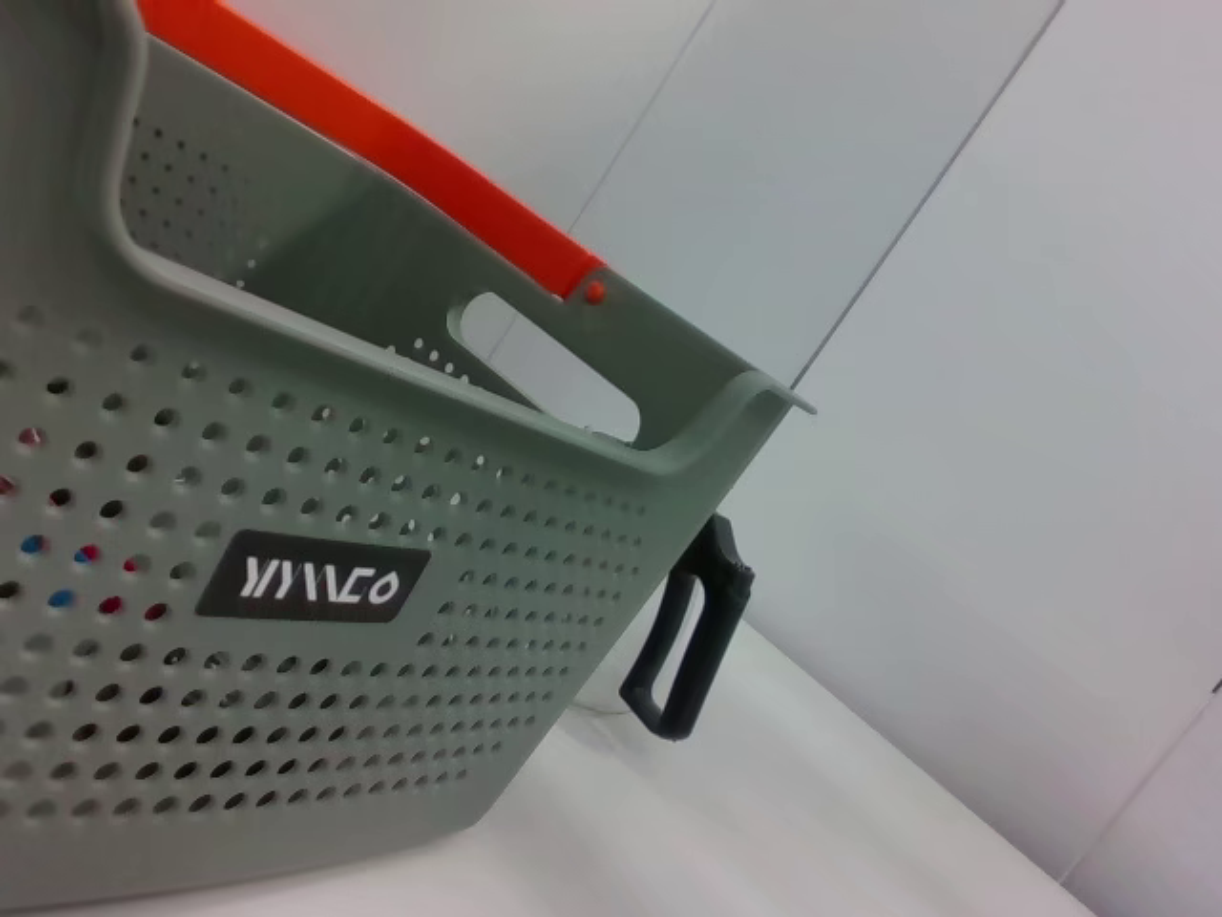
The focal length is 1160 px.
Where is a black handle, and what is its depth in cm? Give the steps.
Pixel: (711, 562)
Endpoints: (648, 727), (732, 532)
Apparent size = sqrt((732 - 648)^2 + (727 - 532)^2) = 212 px
True size ≈ 10.2 cm
Depth = focal length * true size / apparent size = 1160 * 10.2 / 212 = 55.8 cm
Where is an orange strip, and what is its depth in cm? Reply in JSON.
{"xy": [205, 29], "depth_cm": 43.2}
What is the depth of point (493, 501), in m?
0.29
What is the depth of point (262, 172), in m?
0.47
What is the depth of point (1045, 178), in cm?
89.7
